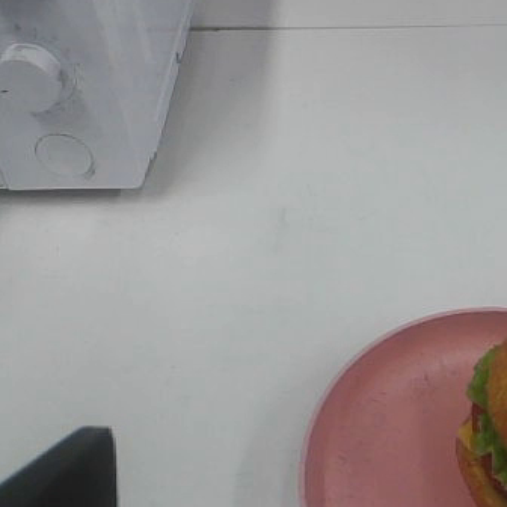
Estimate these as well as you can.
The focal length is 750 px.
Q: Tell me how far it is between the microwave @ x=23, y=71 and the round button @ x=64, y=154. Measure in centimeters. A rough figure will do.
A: 7 cm
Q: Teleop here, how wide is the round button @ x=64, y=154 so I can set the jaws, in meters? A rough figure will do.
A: 0.03 m
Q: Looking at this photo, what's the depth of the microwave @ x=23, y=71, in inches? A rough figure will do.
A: 17 in
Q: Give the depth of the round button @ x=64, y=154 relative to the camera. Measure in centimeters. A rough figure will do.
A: 50 cm
